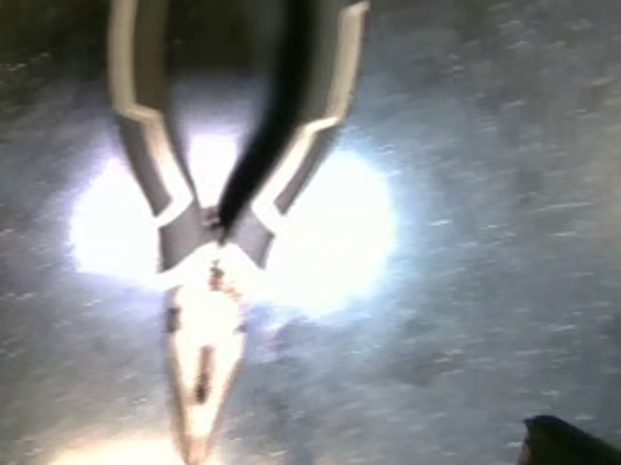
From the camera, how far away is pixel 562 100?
18.8 cm

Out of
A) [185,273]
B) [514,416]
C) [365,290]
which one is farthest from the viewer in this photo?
[514,416]

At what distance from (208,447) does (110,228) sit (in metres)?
0.075

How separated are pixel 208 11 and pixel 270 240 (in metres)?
0.058

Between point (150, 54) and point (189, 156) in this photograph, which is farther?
point (189, 156)

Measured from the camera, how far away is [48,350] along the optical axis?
17.9 cm

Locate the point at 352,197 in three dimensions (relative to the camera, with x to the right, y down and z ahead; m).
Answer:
(0.010, -0.009, 0.184)

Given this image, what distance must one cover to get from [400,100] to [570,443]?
0.345 ft

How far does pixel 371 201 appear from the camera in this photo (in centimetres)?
18.6

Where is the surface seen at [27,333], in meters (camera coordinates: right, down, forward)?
(-0.078, 0.028, 0.175)

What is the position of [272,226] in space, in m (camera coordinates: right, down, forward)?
(-0.010, -0.002, 0.166)

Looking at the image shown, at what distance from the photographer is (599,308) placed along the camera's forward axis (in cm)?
21.7

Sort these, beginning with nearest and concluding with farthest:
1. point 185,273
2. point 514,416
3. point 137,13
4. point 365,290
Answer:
point 137,13, point 185,273, point 365,290, point 514,416

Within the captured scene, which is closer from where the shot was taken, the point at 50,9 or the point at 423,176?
the point at 50,9

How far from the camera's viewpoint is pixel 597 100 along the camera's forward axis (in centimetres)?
19.1

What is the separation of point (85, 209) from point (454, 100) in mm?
99

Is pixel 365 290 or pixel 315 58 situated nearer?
pixel 315 58

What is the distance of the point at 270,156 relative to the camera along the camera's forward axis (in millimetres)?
174

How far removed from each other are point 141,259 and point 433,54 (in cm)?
9.1

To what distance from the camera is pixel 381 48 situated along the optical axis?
171mm

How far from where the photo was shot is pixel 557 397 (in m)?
0.227

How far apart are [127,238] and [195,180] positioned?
24 mm

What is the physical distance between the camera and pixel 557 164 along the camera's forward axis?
0.195 m
